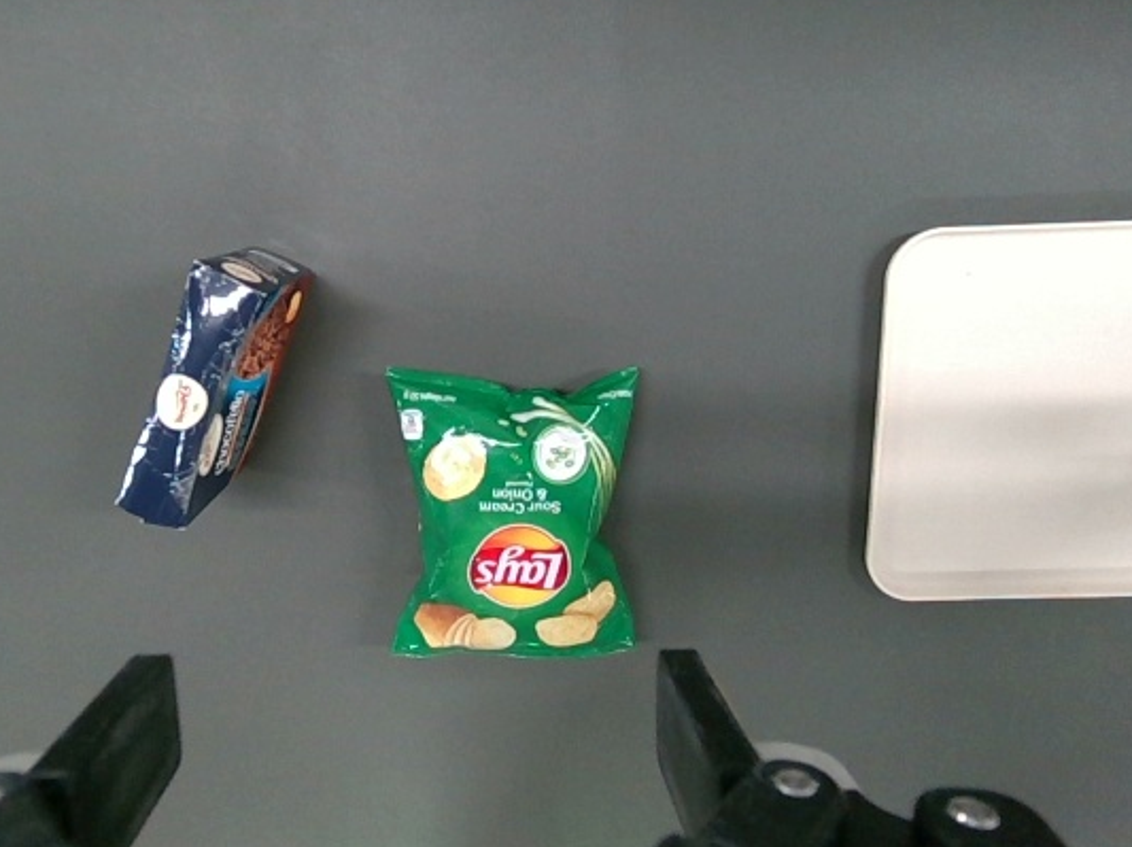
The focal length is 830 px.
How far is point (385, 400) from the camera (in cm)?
56.3
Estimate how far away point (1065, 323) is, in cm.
54.1
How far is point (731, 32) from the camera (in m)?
0.506
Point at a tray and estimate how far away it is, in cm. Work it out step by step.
Pixel: (1009, 400)
Endpoints: (1005, 226), (1005, 597)
Size in the image = 597 − 226 = 371 px
Actual size ≈ 26.1 cm
Depth = focal length × actual size / size in the image = 830 × 26.1 / 371 = 58.4 cm
